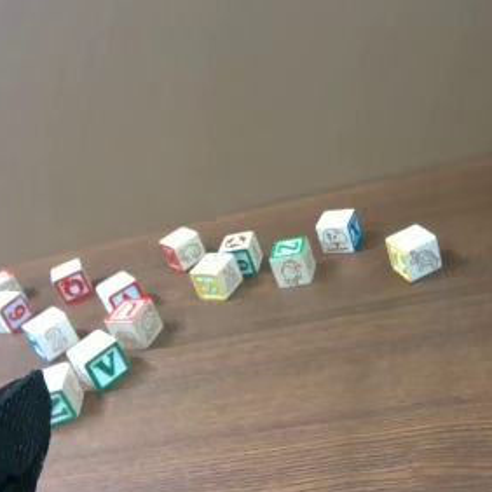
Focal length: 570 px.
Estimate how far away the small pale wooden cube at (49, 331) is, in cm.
49.4
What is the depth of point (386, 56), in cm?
57.7
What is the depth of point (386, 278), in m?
0.456
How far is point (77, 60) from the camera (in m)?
0.588
